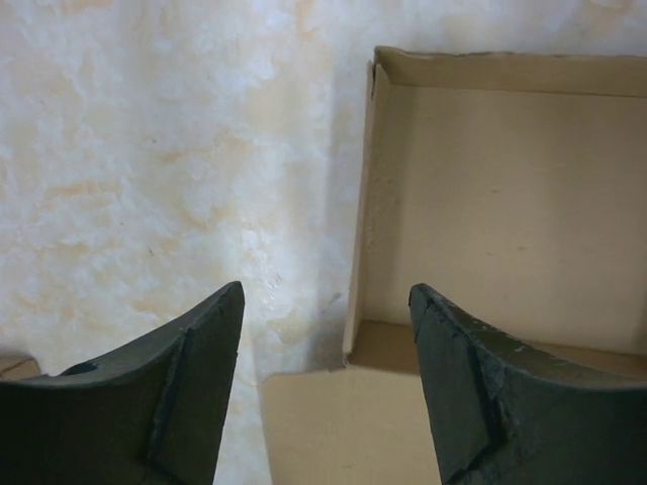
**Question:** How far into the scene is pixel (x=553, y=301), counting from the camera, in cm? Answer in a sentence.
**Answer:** In this image, the depth of pixel (x=553, y=301) is roughly 28.6 cm.

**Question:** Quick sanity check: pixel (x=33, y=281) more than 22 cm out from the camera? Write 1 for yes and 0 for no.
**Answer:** 1

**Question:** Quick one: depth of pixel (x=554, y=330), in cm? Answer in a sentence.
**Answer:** Pixel (x=554, y=330) has a depth from the camera of 29.0 cm.

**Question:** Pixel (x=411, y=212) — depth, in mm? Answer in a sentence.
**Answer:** From the viewpoint of this photo, pixel (x=411, y=212) is 292 mm away.

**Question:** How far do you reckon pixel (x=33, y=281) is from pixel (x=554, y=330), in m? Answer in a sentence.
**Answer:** The distance from pixel (x=33, y=281) to pixel (x=554, y=330) is 0.445 m.

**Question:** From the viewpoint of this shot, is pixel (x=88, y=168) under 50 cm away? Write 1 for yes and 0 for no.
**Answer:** 1

